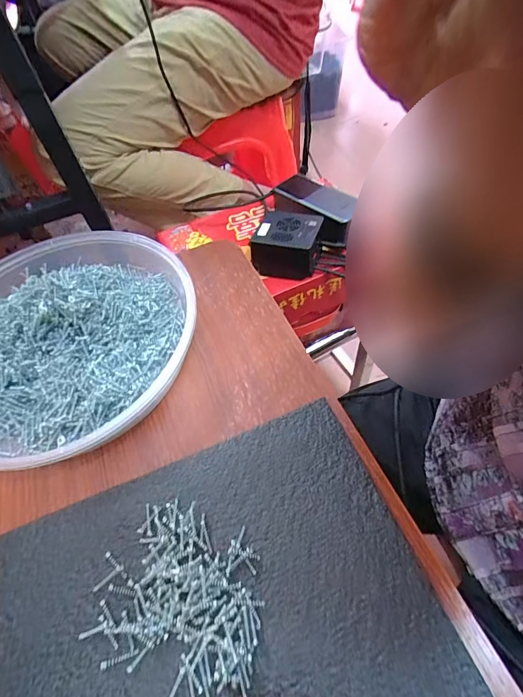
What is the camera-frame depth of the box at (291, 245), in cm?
48.8
